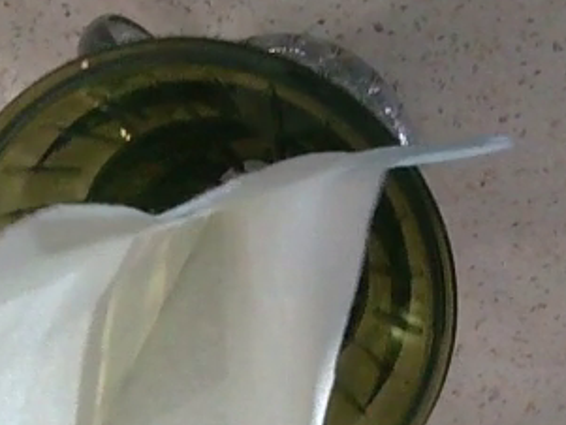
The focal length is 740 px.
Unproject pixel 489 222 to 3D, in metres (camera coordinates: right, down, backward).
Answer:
(0.087, 0.004, -0.307)

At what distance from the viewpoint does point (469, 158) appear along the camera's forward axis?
0.303 meters

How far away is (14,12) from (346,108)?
0.227 metres

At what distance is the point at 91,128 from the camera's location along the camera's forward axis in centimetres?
15.4

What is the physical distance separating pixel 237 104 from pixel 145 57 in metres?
0.020

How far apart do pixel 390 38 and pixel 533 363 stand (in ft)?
0.500

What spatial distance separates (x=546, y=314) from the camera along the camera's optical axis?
1.023 ft

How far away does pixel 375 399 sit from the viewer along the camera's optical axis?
0.158 m

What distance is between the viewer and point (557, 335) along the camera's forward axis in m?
0.313

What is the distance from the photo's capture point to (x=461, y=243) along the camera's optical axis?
311mm

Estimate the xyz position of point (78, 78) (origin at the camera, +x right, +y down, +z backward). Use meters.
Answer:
(-0.039, -0.026, -0.142)

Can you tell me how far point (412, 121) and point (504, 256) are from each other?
0.228ft

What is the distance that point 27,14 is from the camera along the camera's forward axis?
0.315 meters

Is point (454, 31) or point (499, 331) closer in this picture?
point (454, 31)

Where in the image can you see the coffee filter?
(72, 412)

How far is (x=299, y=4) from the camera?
300mm
